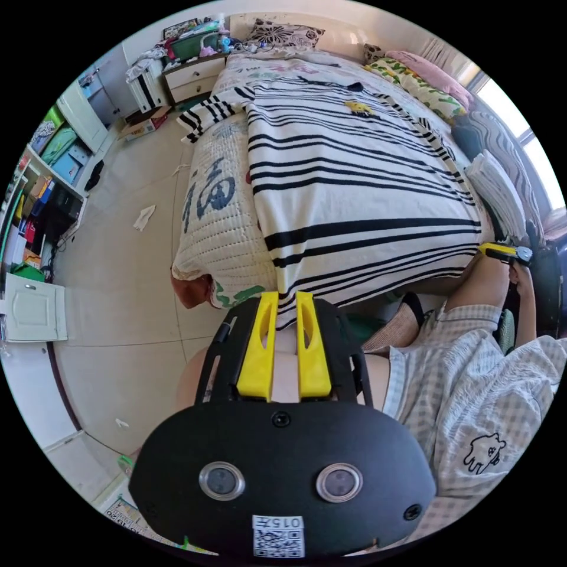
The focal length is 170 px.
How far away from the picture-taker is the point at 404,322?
15.00 inches

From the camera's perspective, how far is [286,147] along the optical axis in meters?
0.158

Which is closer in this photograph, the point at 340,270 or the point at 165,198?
the point at 340,270

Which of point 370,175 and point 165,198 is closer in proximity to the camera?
point 370,175

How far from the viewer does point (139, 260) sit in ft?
1.965

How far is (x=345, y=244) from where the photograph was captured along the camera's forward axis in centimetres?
17.1

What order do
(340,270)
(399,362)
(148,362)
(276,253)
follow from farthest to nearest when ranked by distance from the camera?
(148,362) > (399,362) > (340,270) > (276,253)

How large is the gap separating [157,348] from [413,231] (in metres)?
0.901

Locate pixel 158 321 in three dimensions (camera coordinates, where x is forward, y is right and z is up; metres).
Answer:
(0.580, -0.554, -0.139)

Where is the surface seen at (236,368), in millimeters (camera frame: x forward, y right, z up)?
(67, -23, -36)

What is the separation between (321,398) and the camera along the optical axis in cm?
6.0

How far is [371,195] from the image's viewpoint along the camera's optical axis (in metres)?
0.165

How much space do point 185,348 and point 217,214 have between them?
25.09 inches

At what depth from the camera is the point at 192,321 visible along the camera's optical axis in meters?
0.600

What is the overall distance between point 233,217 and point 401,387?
0.365 metres

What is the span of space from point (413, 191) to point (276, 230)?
0.232 m

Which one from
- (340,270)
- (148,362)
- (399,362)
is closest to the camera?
(340,270)

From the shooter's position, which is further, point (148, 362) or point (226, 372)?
point (148, 362)

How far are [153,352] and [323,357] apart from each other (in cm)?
81.8

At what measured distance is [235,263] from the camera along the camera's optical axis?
17.0cm

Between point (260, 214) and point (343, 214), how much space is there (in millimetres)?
87

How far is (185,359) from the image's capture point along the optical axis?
1.884 feet

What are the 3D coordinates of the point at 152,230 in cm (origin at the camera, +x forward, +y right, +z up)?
(62.1, -66.1, 28.6)
